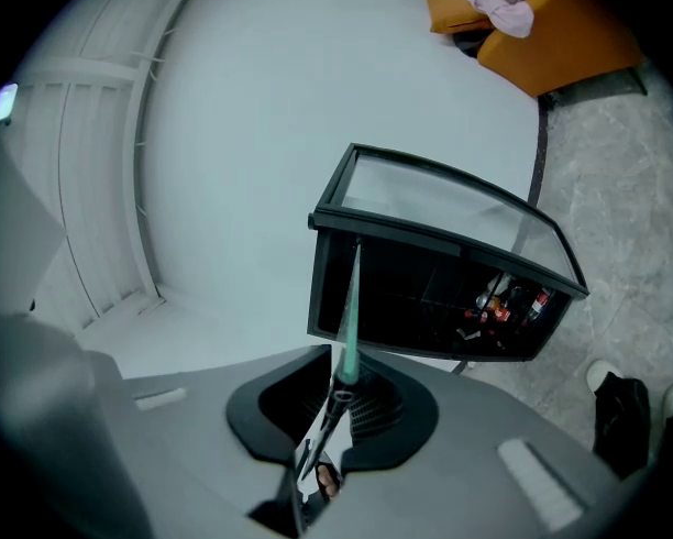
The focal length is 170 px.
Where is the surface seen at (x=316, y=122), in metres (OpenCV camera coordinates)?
(-0.092, -0.636, 0.580)

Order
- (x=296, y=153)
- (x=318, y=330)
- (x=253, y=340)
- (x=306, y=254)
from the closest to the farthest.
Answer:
(x=318, y=330), (x=296, y=153), (x=306, y=254), (x=253, y=340)

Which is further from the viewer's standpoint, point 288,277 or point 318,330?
point 288,277

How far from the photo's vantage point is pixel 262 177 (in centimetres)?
71.5

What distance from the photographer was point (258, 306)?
1038mm

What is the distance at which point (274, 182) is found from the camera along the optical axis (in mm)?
717

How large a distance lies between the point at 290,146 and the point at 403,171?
50.7 centimetres

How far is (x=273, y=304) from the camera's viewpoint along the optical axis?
100.5 cm

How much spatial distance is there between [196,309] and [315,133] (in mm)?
1592

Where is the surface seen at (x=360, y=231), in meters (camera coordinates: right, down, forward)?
(0.048, -0.078, 0.334)

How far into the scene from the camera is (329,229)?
0.37 m

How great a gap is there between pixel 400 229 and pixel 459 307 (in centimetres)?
62.7

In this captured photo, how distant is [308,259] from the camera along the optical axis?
84.7 cm

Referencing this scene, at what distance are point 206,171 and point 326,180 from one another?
72.6 cm

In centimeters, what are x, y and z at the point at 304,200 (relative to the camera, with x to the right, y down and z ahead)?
(-15.2, -32.0, 73.3)

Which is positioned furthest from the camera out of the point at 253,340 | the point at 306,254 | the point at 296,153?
the point at 253,340

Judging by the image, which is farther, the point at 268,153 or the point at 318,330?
the point at 268,153

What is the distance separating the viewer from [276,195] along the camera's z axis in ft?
2.43

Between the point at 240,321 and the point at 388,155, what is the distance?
1.36 m

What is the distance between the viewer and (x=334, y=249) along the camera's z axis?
17.01 inches

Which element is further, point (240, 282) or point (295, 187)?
point (240, 282)

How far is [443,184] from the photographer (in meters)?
0.47

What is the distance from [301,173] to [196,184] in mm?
707
